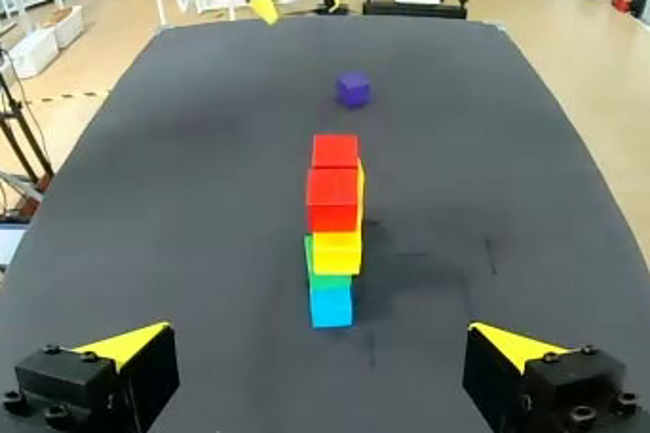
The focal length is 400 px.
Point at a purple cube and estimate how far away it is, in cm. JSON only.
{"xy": [350, 84], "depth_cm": 48.6}
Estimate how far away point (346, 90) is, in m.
0.49
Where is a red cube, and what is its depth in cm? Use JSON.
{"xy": [333, 188], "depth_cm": 24.2}
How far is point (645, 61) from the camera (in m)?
2.36
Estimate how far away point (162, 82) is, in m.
0.56
